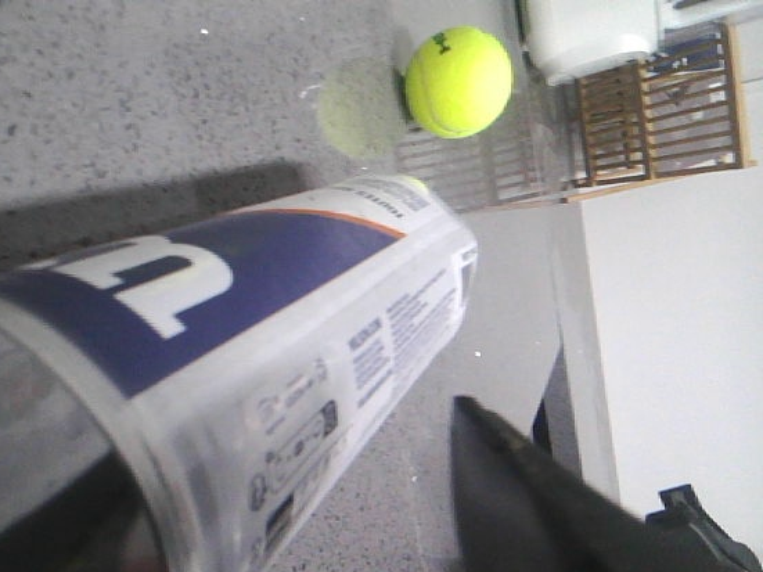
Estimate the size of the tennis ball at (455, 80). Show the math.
Real span ~ 6.4 cm
Endpoints: (411, 58), (504, 105)
Span in pixels = sqrt((504 - 411)**2 + (105 - 58)**2) = 104 px
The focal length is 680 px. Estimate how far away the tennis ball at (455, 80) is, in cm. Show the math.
Depth = focal length * real span / span in pixels = 680 * 6.4 / 104 = 41.8 cm
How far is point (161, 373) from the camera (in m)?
0.099
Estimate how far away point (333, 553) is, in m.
0.282
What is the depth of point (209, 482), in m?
0.099
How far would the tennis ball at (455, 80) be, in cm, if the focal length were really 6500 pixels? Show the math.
Depth = focal length * real span / span in pixels = 6500 * 6.4 / 104 = 400.0 cm
